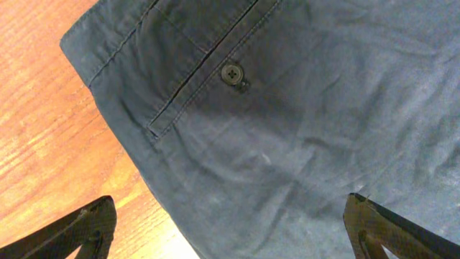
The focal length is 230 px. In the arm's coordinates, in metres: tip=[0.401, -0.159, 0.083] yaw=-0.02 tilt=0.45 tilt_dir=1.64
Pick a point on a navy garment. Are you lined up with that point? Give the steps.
Navy garment: at (254, 154)
Spot straight below the gripper: (232, 178)
Offset right in the picture ~ 0.016 m
Offset up in the picture ~ 0.018 m
Picture right, in the arm's axes = (cos(yaw), sin(yaw)) = (cos(-0.02), sin(-0.02)) = (1.000, -0.020)
Picture up, in the arm's axes = (-sin(yaw), cos(yaw)) = (0.020, 1.000)
Move = offset right * picture right + offset up * picture up = 0.016 * (1.000, -0.020) + 0.018 * (0.020, 1.000) = (0.016, 0.018) m
Goal = tip + move = (0.401, -0.159) + (0.016, 0.018) = (0.417, -0.141) m
Length of the move = sqrt(0.016**2 + 0.018**2) = 0.024 m
Lined up (within 0.02 m)? 0.024 >= 0.02, so no
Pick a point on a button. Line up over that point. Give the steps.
Button: at (232, 72)
Spot straight below the gripper: (232, 178)
Offset right in the picture ~ -0.001 m
Offset up in the picture ~ 0.076 m
Picture right, in the arm's axes = (cos(yaw), sin(yaw)) = (cos(-0.02), sin(-0.02)) = (1.000, -0.020)
Picture up, in the arm's axes = (-sin(yaw), cos(yaw)) = (0.020, 1.000)
Move = offset right * picture right + offset up * picture up = -0.001 * (1.000, -0.020) + 0.076 * (0.020, 1.000) = (0.001, 0.076) m
Goal = tip + move = (0.401, -0.159) + (0.001, 0.076) = (0.402, -0.083) m
Length of the move = sqrt(0.001**2 + 0.076**2) = 0.076 m
Lined up before moving (within 0.02 m)? 0.076 >= 0.02, so no
